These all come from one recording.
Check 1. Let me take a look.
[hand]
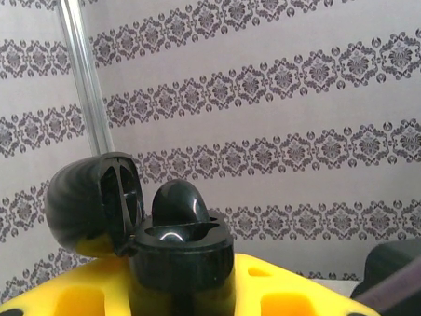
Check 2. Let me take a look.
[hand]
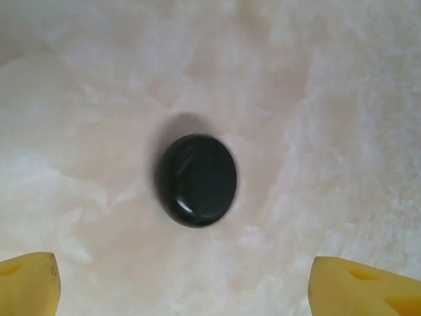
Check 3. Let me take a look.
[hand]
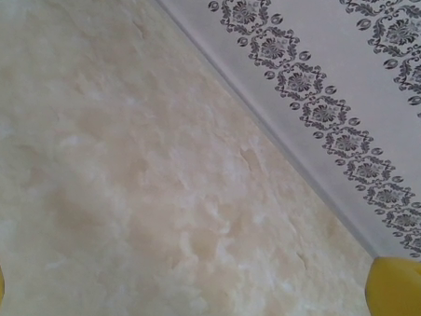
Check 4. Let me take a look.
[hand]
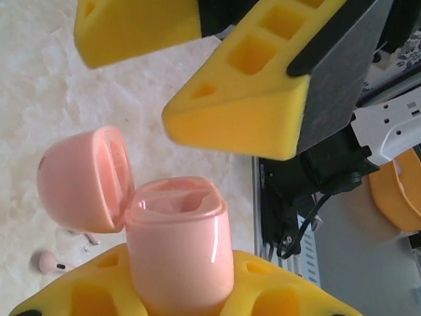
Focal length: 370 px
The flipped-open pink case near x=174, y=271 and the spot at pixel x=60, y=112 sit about 13 inches from each other.
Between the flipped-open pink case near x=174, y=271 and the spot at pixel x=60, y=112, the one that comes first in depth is the flipped-open pink case near x=174, y=271.
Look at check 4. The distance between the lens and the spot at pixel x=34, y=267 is 11 inches.
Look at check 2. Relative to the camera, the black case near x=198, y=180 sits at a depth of 7 inches.
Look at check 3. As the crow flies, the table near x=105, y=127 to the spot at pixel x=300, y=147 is 13 inches.
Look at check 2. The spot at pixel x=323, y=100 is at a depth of 12 inches.
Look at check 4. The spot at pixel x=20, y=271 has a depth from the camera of 10 inches.
